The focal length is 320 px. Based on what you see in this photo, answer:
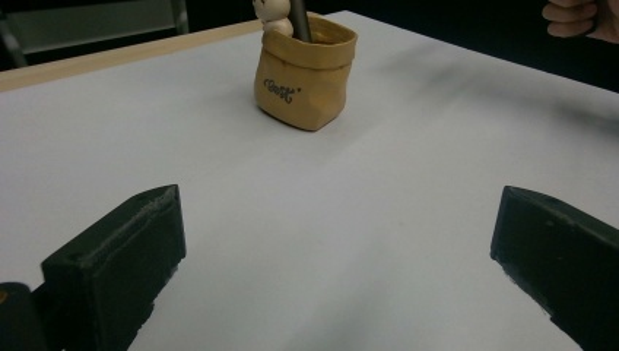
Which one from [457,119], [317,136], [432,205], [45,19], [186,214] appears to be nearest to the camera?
[186,214]

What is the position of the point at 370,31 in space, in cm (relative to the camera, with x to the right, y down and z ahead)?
(10.3, -24.6, 54.0)

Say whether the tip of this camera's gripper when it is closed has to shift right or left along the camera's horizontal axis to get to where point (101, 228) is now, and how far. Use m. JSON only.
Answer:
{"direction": "left", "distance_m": 0.050}

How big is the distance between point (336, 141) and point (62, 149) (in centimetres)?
21.0

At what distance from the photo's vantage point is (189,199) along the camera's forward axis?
20.8 cm

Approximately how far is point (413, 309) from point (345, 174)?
0.359 feet

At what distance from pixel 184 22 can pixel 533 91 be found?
1774 mm

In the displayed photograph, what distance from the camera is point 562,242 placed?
0.069 meters

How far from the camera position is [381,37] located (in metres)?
0.526

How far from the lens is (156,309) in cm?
15.2

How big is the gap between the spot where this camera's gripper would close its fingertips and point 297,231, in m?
0.091

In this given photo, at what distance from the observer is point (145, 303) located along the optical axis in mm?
67

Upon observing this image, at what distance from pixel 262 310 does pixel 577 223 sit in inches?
5.33

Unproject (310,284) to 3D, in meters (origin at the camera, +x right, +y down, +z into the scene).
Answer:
(0.000, 0.059, 0.173)

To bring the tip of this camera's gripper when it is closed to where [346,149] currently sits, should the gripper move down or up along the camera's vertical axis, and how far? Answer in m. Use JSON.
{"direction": "up", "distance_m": 0.029}

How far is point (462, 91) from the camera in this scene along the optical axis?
399 millimetres

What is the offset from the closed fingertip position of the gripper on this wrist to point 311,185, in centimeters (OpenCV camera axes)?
(-0.8, 0.0, 12.0)

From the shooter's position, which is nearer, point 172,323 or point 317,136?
point 172,323

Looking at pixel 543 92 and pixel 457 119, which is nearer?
pixel 457 119

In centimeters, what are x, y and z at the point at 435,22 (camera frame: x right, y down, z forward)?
(25.2, -30.5, 62.9)

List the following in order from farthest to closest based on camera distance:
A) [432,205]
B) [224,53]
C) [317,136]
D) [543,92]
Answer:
1. [543,92]
2. [224,53]
3. [317,136]
4. [432,205]

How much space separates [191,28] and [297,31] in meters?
1.806

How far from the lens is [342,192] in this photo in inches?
9.10

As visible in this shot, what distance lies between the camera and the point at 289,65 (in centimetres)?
24.9

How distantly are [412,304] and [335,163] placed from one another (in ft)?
0.401

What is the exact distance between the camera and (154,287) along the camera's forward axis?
2.80 inches

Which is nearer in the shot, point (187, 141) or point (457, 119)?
point (187, 141)
